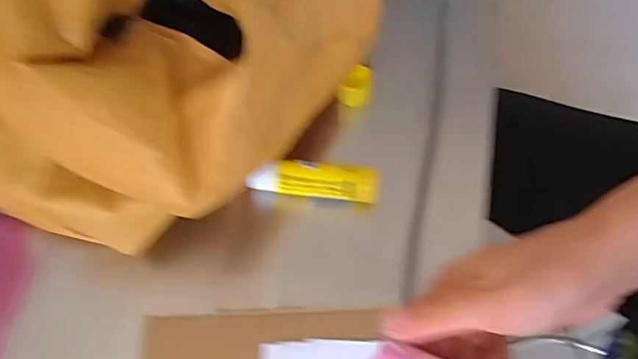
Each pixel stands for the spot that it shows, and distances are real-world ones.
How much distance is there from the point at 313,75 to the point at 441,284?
22.1cm

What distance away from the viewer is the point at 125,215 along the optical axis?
1.096ft

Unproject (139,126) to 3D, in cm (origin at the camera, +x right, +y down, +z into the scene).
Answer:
(-10.6, -3.1, 29.1)

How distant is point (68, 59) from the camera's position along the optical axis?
28.2 centimetres

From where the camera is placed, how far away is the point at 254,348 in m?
0.367

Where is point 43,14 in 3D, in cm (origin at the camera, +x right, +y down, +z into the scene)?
(-15.5, -9.3, 27.7)

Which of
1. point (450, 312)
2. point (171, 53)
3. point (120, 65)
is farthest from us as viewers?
point (171, 53)

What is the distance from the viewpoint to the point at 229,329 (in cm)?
37.3

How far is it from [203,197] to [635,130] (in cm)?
38.6

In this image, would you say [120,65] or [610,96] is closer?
[120,65]

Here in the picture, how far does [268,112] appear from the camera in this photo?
0.348 m

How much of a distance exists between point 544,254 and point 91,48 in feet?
0.904

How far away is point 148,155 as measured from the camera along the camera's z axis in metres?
0.294

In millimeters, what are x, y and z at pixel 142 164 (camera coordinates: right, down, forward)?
(-105, -9, 293)

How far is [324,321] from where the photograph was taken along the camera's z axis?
14.91 inches

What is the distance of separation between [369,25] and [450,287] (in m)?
0.293

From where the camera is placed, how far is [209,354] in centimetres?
36.5

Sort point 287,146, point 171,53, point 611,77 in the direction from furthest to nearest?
point 611,77, point 287,146, point 171,53

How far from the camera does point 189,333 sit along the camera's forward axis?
0.372 metres

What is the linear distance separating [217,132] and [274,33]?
0.265 feet

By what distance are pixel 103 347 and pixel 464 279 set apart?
0.316 meters

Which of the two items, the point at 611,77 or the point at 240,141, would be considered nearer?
the point at 240,141

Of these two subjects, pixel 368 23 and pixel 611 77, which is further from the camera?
pixel 611 77
